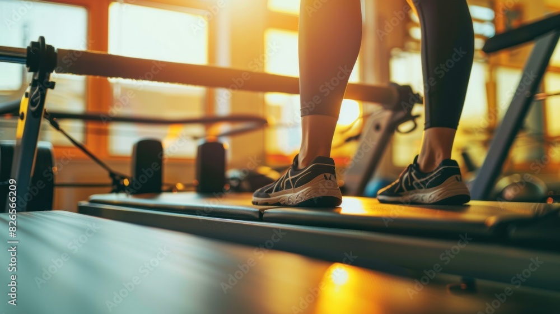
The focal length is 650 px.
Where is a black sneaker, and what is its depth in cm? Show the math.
Position in the image: (428, 186)
Endpoints: (379, 190), (462, 183)
Span in pixels = sqrt((462 - 379)^2 + (190 - 183)^2) = 83 px
Physical span: about 17.5 cm
Distance = focal length * physical span / span in pixels = 650 * 17.5 / 83 = 137.0 cm
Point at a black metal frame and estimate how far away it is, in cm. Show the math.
Position in the image: (32, 114)
Endpoints: (17, 209), (42, 36)
Span in pixels = sqrt((42 - 17)^2 + (209 - 36)^2) = 175 px
Physical span: about 45.0 cm
Distance = focal length * physical span / span in pixels = 650 * 45.0 / 175 = 167.1 cm
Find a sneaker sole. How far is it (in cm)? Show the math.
Position in the image: (433, 194)
Endpoints: (378, 200), (469, 191)
Span in pixels = sqrt((469 - 378)^2 + (200 - 191)^2) = 91 px
Physical span: about 19.1 cm
Distance = focal length * physical span / span in pixels = 650 * 19.1 / 91 = 136.4 cm
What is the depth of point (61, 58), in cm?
161.5
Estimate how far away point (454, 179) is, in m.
1.342
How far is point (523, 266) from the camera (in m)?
0.994
